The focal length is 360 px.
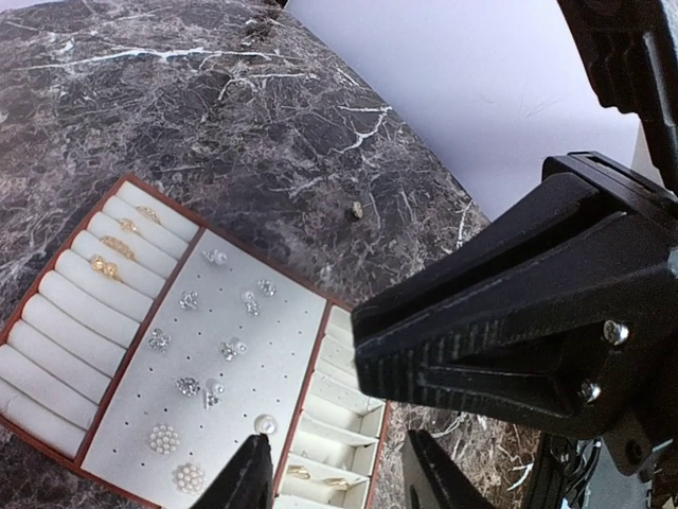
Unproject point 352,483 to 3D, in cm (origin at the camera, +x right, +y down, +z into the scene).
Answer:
(1.3, 13.1, 18.2)

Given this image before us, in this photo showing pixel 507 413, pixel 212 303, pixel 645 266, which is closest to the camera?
pixel 645 266

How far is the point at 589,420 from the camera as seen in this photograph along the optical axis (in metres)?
0.08

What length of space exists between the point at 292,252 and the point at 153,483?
18.0 centimetres

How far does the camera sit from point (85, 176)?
0.20 meters

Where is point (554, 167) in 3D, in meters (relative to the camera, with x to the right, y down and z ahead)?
(0.076, -0.030, 0.105)

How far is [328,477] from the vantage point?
0.582 feet

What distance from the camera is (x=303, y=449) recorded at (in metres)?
0.18

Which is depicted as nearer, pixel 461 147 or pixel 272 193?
pixel 272 193

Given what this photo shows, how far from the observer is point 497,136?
48.7cm

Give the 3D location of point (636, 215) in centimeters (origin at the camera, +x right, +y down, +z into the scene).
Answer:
(7.4, -1.0, 6.6)

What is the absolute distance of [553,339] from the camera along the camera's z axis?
89 millimetres

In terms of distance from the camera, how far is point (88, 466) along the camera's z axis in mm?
114

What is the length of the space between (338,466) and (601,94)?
21.1 cm

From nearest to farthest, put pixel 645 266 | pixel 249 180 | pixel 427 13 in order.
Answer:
pixel 645 266 → pixel 249 180 → pixel 427 13

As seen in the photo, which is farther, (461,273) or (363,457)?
(363,457)

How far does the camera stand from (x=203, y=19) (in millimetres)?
356

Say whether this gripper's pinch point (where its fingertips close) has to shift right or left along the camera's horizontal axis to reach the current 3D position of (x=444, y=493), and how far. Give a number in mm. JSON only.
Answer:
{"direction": "right", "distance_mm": 20}

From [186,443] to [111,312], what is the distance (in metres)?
0.07

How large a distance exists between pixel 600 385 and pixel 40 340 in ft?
0.69

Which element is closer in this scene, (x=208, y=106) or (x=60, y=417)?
(x=60, y=417)

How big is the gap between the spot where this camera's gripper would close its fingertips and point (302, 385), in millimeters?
104

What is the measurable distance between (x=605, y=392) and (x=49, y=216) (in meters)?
0.27

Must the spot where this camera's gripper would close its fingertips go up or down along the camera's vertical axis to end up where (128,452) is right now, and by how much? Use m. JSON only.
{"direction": "down", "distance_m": 0.032}

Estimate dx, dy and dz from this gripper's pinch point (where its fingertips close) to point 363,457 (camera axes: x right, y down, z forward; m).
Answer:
(0.018, 0.066, 0.103)

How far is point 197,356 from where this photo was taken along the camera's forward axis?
0.17 metres

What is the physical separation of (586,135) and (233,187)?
476 mm
